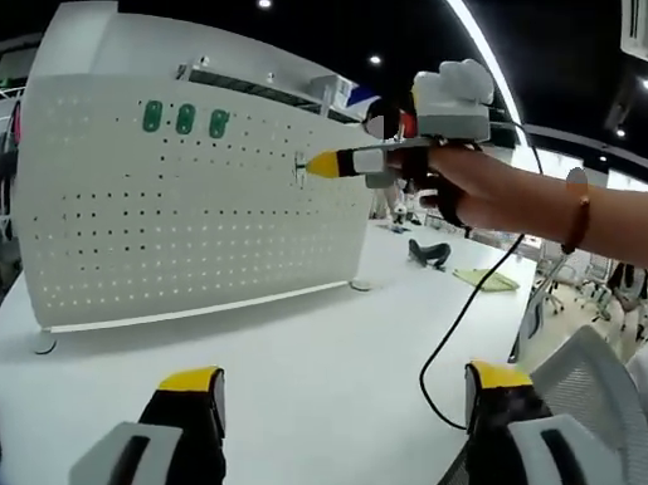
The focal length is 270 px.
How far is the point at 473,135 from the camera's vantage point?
0.179m

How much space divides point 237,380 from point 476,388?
0.973ft

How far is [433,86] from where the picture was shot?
0.590 ft

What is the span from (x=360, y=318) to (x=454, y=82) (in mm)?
438

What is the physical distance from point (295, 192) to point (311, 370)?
0.307 m

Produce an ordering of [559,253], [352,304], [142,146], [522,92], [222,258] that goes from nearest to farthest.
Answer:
[142,146]
[222,258]
[352,304]
[559,253]
[522,92]

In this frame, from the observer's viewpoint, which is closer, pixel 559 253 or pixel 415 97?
pixel 415 97

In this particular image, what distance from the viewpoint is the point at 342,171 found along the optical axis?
245 mm

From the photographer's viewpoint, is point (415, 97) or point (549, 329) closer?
point (415, 97)

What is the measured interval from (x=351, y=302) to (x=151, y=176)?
45.6 centimetres

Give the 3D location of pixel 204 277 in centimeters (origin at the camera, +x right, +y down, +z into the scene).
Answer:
(-19.9, 5.7, 40.9)

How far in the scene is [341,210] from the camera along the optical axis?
58.1cm

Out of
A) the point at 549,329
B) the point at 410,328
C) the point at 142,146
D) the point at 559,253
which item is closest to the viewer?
the point at 142,146

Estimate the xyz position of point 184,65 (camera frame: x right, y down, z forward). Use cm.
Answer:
(-137.9, -169.9, 189.1)

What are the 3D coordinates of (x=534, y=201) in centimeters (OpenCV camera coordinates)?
(15.9, -3.2, 15.5)

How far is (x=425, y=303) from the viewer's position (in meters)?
0.608

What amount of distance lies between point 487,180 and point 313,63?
3.630m

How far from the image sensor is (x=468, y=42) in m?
2.089

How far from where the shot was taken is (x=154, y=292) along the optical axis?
1.156ft

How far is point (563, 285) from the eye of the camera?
3233 millimetres

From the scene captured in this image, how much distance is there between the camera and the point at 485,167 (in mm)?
174

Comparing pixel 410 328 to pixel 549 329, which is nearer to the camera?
pixel 410 328

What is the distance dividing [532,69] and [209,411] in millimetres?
3990
